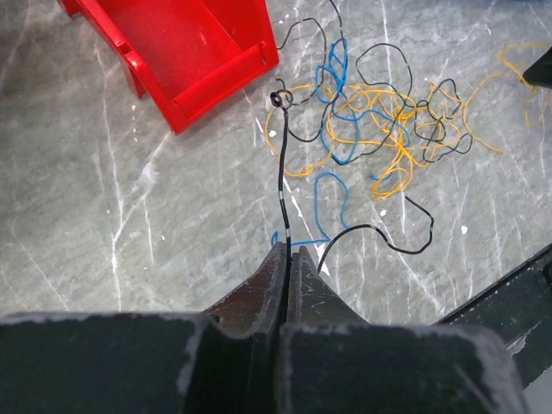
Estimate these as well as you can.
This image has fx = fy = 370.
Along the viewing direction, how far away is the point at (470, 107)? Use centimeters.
43 centimeters
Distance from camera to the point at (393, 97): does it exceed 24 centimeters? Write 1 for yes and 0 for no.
1
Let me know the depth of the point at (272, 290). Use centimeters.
10 centimeters
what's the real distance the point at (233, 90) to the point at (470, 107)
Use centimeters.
29 centimeters
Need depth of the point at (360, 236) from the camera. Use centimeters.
38 centimeters
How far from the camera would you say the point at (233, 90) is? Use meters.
0.34 meters
